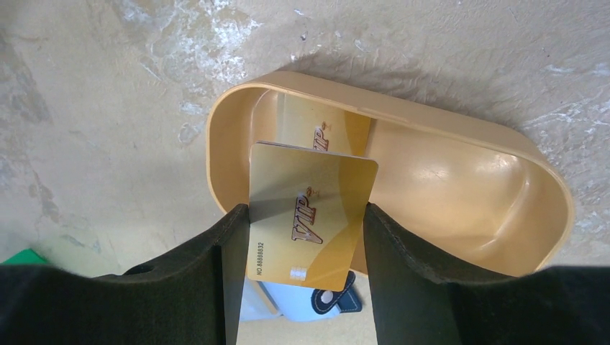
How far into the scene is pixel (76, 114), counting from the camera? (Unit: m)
0.276 meters

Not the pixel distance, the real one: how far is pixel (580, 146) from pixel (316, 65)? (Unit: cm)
14.7 centimeters

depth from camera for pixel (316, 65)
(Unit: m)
0.185 meters

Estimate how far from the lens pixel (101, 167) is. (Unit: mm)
299 millimeters

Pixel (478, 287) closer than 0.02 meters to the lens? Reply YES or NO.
NO

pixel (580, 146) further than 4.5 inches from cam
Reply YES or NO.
YES

